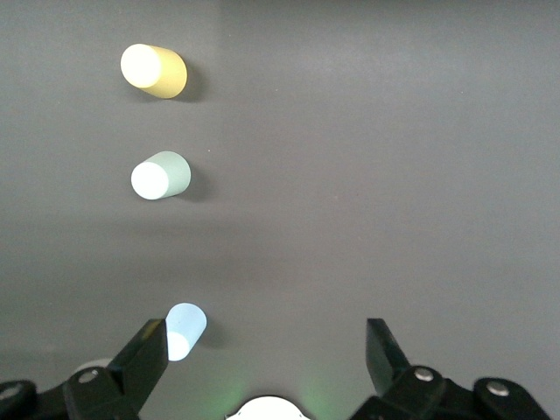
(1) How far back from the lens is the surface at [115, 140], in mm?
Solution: 567 millimeters.
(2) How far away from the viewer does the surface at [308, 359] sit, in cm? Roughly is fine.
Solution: 67 centimeters.
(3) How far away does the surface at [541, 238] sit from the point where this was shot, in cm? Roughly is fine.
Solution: 59 centimeters.
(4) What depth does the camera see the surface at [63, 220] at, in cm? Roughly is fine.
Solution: 60 centimeters.
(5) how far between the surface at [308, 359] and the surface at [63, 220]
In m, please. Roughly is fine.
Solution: 0.53 meters.
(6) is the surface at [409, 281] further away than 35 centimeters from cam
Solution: Yep.
